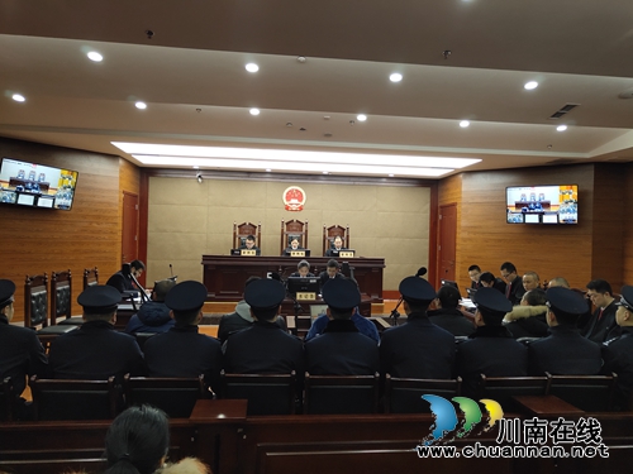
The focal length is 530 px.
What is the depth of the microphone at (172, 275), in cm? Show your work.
Edge pixels: (171, 263), (171, 280)
True span across the view: about 24.6 cm
Span in the image = 280 - 263 = 17 px
Depth = focal length * true span / span in the image = 530 * 24.6 / 17 = 766.9 cm
